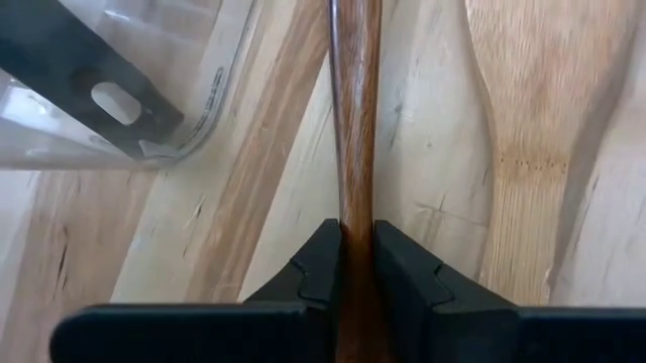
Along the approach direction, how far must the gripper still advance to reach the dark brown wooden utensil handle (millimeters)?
10 mm
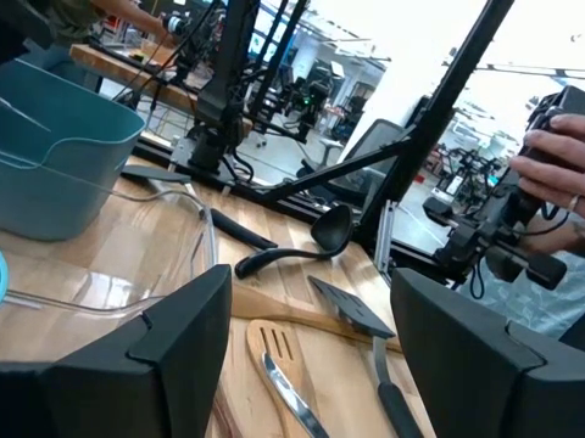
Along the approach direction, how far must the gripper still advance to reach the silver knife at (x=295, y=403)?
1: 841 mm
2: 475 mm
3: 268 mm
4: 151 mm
4
